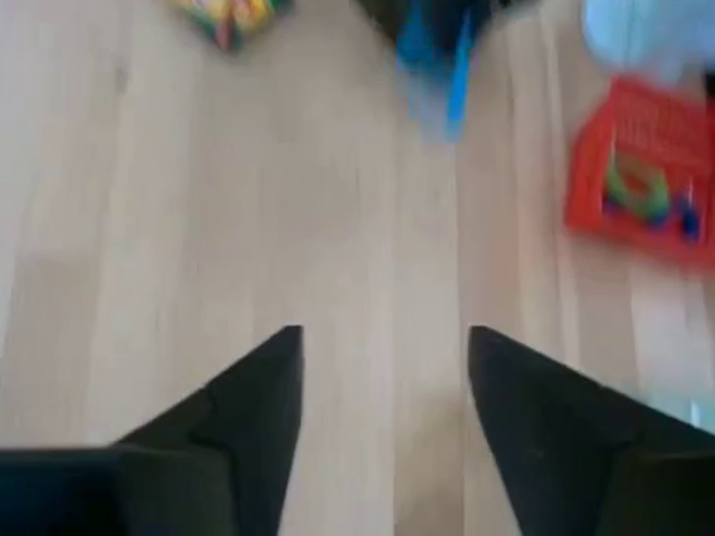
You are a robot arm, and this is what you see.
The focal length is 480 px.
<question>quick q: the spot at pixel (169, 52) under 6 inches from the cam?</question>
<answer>no</answer>
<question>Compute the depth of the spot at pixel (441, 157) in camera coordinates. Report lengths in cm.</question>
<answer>36.1 centimeters</answer>
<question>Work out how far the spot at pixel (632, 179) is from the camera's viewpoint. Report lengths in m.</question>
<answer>0.367 meters</answer>
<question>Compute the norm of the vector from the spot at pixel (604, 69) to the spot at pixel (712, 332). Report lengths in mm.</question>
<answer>232 millimeters</answer>
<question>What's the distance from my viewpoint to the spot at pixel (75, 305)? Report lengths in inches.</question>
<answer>11.2 inches</answer>
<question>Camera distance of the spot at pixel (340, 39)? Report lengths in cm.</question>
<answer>36.1 centimeters</answer>
